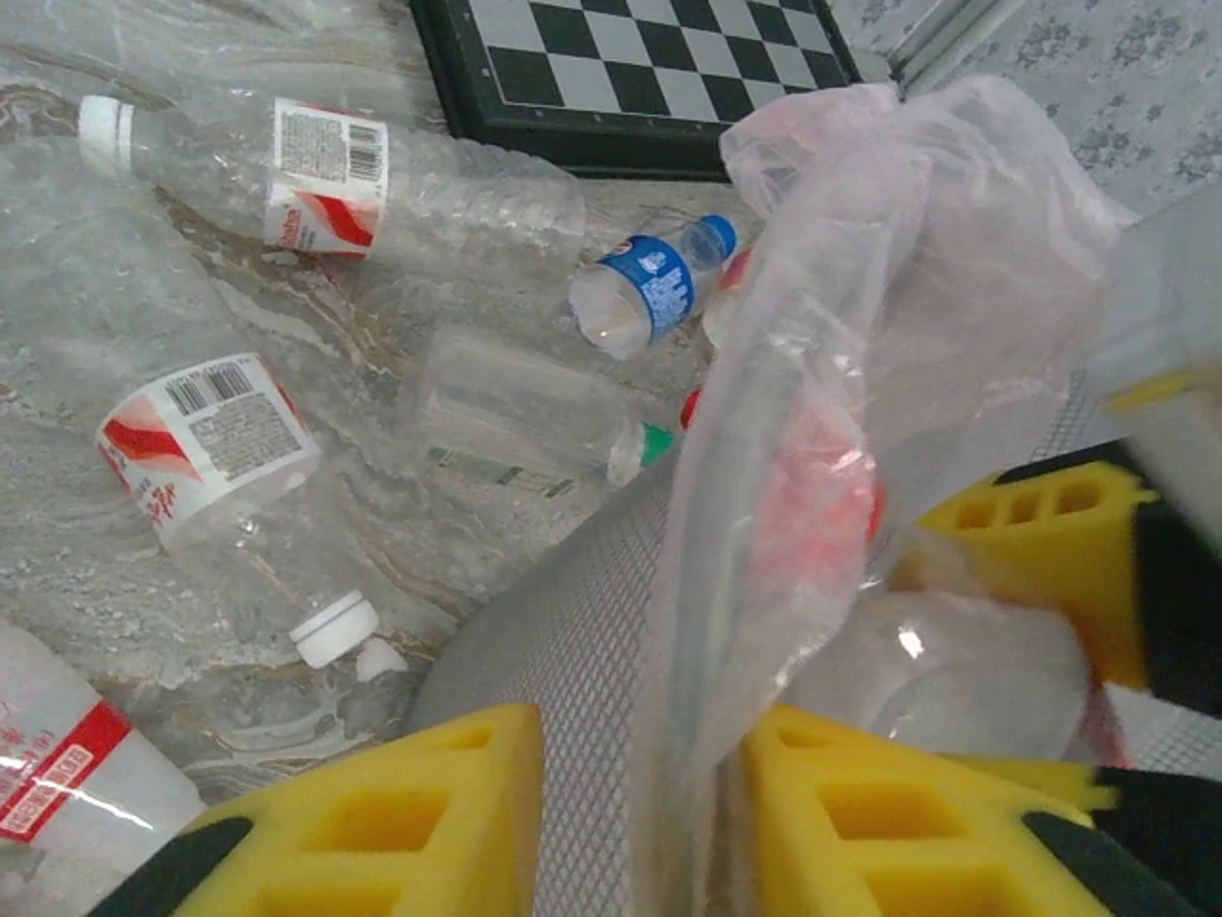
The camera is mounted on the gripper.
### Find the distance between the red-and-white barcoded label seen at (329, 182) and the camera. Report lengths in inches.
about 13.1in

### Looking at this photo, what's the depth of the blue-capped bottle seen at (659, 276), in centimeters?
about 40.4cm

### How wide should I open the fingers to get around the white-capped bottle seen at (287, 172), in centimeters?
about 6.3cm

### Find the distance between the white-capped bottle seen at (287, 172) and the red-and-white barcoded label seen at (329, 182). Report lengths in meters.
about 0.017m

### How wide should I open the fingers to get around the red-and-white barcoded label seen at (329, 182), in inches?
about 1.9in

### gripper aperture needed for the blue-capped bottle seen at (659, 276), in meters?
about 0.054m

